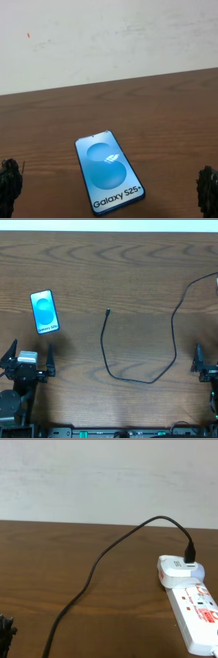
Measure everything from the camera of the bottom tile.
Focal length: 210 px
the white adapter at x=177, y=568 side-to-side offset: right by 103 millimetres
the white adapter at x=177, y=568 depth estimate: 328 millimetres
